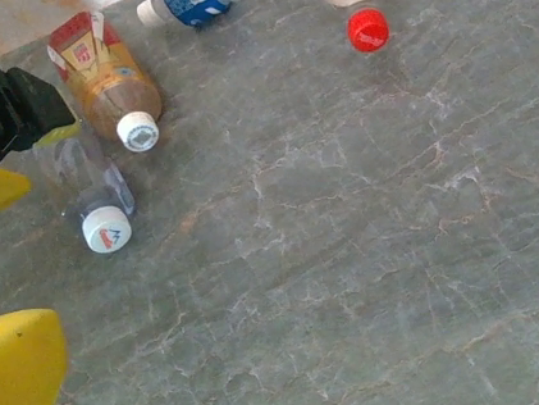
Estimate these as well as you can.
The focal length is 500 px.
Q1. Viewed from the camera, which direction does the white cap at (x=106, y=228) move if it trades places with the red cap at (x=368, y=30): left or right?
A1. right

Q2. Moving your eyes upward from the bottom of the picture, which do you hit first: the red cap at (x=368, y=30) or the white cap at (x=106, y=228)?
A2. the white cap

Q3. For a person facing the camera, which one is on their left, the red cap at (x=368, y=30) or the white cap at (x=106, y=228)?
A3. the red cap

